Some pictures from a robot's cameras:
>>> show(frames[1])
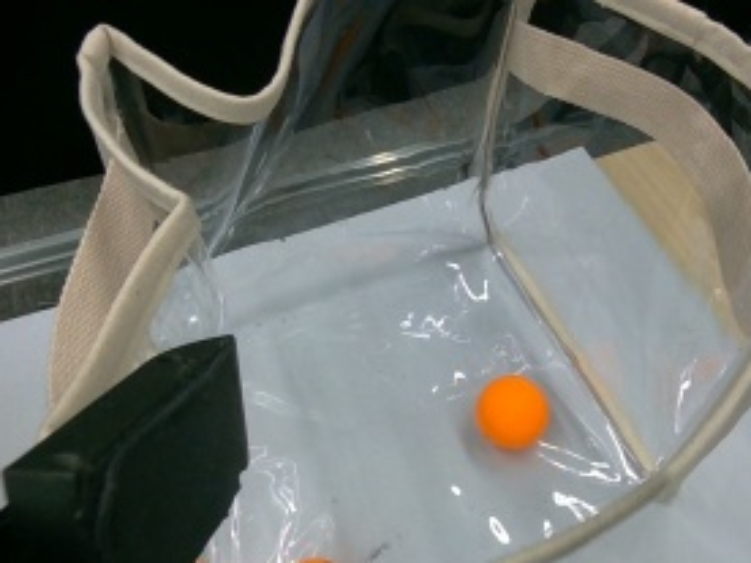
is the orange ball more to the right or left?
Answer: right
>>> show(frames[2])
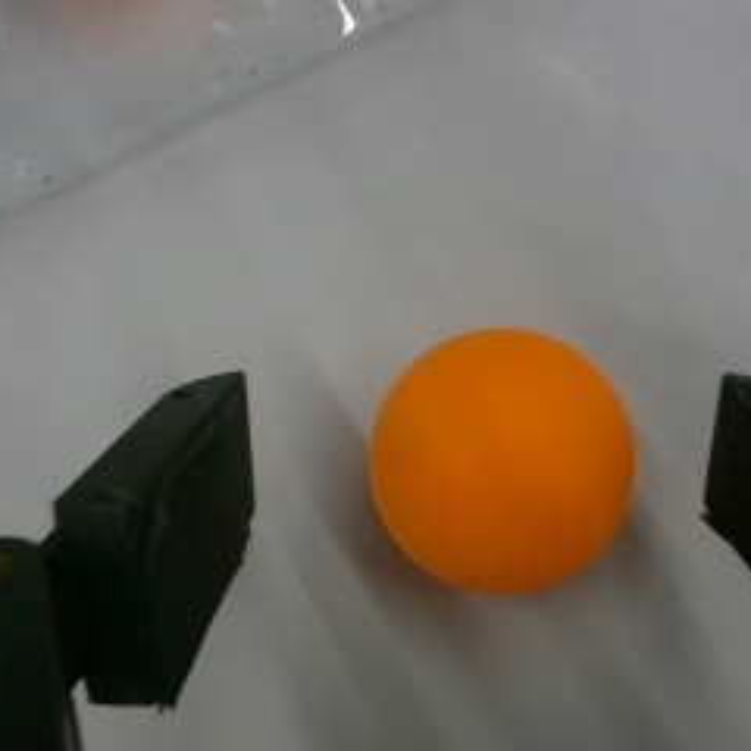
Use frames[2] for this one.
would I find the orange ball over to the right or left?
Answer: right
